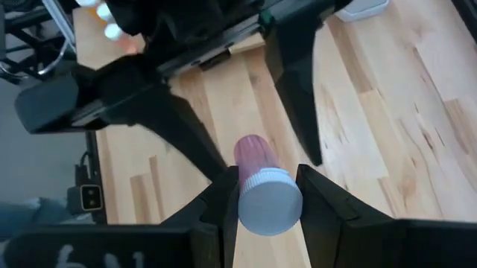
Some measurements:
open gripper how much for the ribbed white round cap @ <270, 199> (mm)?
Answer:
24 millimeters.
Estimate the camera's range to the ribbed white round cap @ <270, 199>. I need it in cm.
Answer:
8.9 centimeters.
